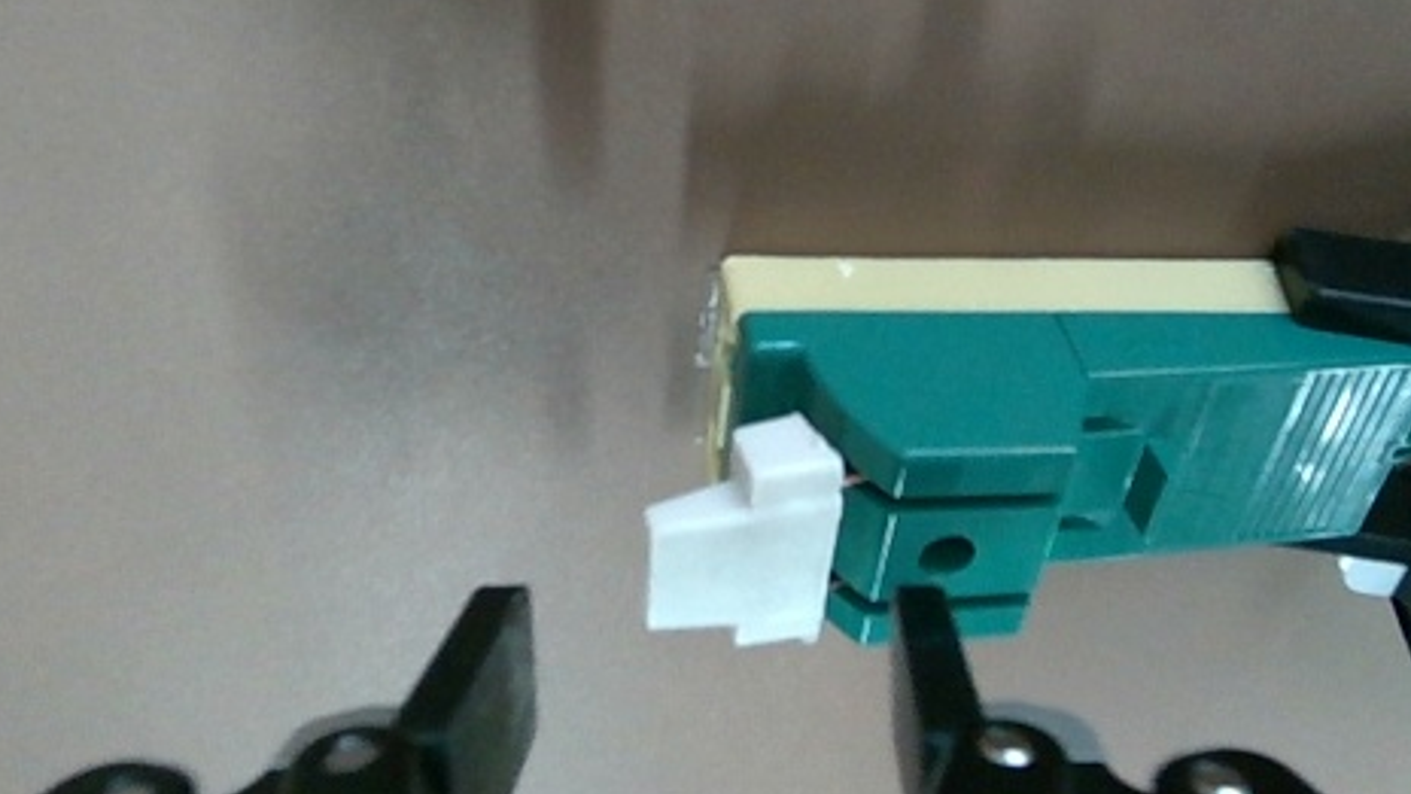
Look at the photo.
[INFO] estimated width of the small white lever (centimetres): 2.7
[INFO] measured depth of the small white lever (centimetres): 16.7
